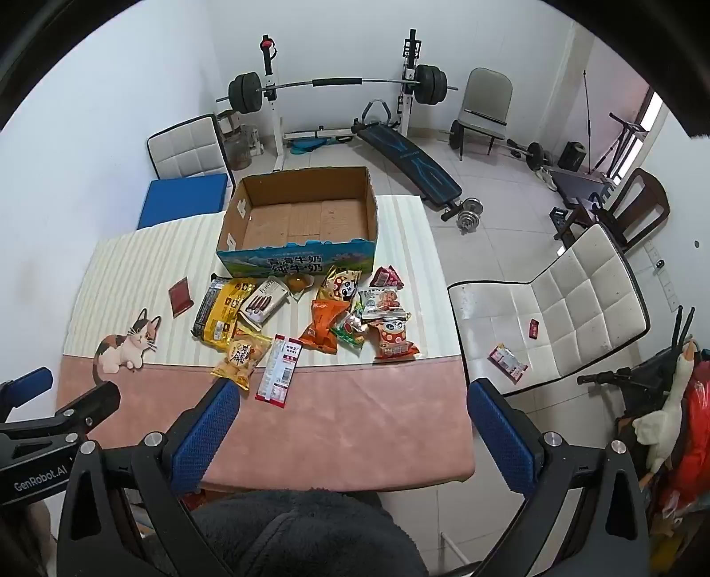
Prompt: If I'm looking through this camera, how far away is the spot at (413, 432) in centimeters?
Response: approximately 45.8cm

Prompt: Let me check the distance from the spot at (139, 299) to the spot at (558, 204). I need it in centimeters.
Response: approximately 286.5cm

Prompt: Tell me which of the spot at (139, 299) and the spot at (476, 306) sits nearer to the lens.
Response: the spot at (139, 299)

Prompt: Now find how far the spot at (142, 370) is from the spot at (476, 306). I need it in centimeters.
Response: approximately 101.7cm

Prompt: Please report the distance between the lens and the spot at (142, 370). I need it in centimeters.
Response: approximately 50.0cm

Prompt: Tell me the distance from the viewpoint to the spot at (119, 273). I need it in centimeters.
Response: approximately 63.1cm

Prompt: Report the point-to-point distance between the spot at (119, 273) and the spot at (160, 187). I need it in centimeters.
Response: approximately 62.5cm

